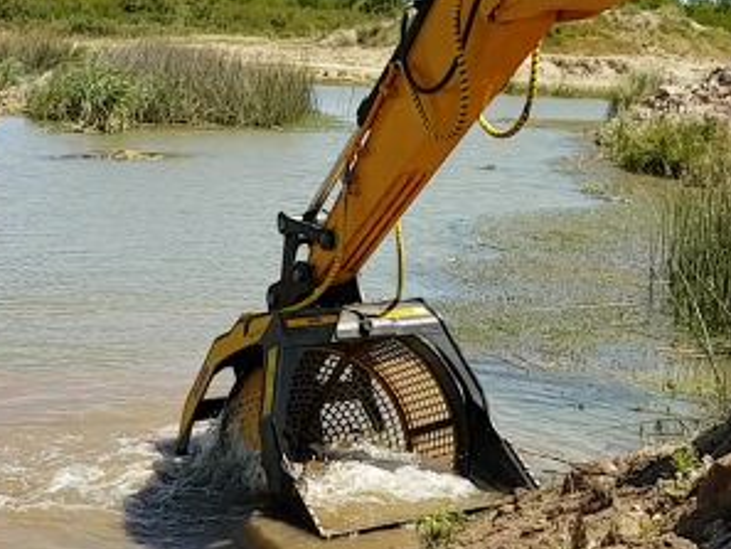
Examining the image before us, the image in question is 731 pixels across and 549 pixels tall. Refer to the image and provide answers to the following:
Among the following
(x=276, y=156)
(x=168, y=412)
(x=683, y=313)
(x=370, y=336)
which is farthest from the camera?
(x=276, y=156)

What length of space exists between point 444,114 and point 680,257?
203 inches

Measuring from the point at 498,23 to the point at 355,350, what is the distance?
5.66ft

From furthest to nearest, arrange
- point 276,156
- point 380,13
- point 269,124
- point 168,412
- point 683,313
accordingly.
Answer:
point 380,13 → point 269,124 → point 276,156 → point 683,313 → point 168,412

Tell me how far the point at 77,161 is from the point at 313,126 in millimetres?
7429

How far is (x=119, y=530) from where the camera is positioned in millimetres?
6868

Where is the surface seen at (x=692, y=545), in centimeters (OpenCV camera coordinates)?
(85, 71, 418)

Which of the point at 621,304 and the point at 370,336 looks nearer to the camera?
the point at 370,336

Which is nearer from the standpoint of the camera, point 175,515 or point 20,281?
point 175,515

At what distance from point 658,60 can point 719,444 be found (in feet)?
141

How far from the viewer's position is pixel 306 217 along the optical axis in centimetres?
709

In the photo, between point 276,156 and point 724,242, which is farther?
point 276,156

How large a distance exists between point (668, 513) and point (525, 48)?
1994 millimetres

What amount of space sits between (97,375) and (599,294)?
412 centimetres

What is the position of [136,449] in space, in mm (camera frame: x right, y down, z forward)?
(-1119, 854, 7965)

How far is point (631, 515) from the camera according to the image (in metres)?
5.10

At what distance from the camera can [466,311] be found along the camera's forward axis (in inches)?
444

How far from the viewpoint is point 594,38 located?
165ft

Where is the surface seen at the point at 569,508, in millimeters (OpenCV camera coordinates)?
(748, 854, 5877)

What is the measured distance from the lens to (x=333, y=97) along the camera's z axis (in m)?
36.3

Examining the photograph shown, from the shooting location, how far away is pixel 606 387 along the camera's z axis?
9169 mm

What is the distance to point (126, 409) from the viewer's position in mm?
8742

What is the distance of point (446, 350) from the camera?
277 inches
